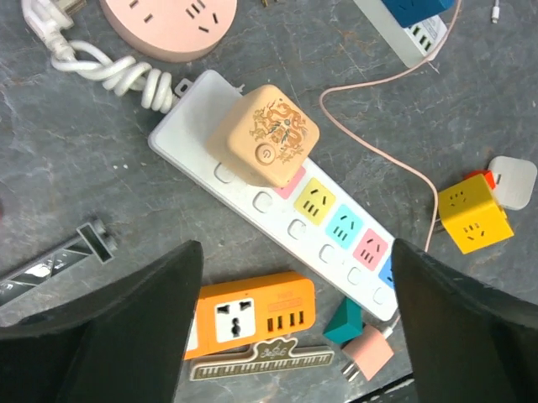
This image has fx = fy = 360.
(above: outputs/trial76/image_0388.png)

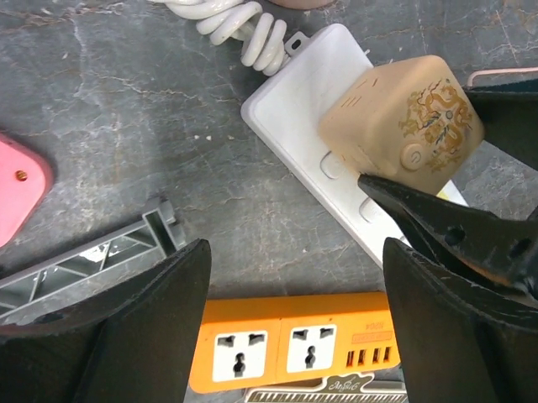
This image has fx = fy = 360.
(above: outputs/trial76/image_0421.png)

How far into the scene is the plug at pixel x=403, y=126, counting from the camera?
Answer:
about 16.3 centimeters
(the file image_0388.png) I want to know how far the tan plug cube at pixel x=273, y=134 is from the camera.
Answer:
about 25.1 centimeters
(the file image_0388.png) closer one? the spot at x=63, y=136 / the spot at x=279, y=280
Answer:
the spot at x=63, y=136
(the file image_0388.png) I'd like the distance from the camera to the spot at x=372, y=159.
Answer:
about 39.4 centimeters
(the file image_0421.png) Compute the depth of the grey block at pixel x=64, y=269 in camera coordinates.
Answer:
about 20.6 centimeters
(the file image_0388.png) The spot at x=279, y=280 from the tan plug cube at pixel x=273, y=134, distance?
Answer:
about 14.6 centimeters
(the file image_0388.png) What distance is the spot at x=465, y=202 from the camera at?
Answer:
about 38.6 centimeters
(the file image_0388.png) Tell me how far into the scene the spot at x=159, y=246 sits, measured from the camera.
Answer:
about 31.5 centimeters
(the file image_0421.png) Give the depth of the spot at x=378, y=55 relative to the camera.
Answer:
about 24.7 centimeters
